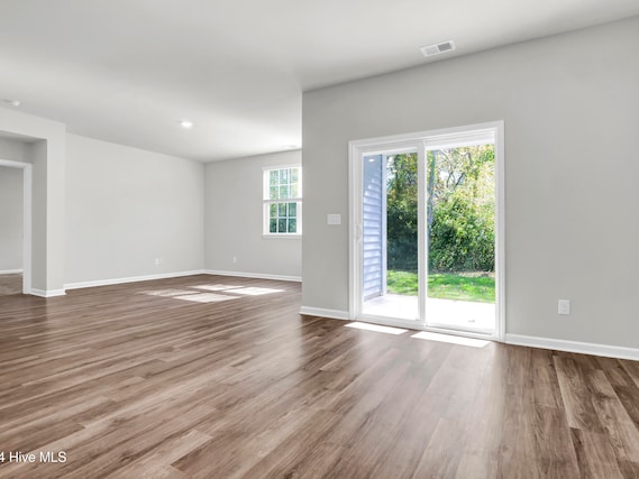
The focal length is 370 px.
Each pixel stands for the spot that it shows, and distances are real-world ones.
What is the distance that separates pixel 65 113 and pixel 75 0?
3.25 meters

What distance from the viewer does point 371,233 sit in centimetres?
417

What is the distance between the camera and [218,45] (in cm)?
341

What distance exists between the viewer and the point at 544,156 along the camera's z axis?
3170 mm

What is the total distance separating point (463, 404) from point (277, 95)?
400cm

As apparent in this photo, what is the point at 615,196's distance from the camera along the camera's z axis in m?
2.93

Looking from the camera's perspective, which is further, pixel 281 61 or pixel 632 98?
pixel 281 61

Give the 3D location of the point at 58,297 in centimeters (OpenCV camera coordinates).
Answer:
(-401, 90, 574)

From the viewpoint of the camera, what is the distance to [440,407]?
6.79 feet

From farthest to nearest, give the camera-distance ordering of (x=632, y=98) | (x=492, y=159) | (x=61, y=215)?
(x=61, y=215) → (x=492, y=159) → (x=632, y=98)

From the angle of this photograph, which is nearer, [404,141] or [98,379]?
[98,379]

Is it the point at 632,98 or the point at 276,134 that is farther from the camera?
the point at 276,134

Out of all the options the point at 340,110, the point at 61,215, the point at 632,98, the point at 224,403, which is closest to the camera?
the point at 224,403

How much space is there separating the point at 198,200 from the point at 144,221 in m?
1.49

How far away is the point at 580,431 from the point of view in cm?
181

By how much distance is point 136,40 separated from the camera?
11.0 feet

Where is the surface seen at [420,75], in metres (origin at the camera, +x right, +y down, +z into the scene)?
(1.03, -1.67, 3.74)

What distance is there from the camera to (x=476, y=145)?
3.66 meters

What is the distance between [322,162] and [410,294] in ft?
5.96

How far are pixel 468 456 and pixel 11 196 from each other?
11.2 metres

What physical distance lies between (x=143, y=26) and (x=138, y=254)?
5.56 metres

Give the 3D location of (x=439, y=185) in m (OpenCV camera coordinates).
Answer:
(1.26, -0.56, 3.85)

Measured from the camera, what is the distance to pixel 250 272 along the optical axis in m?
8.38
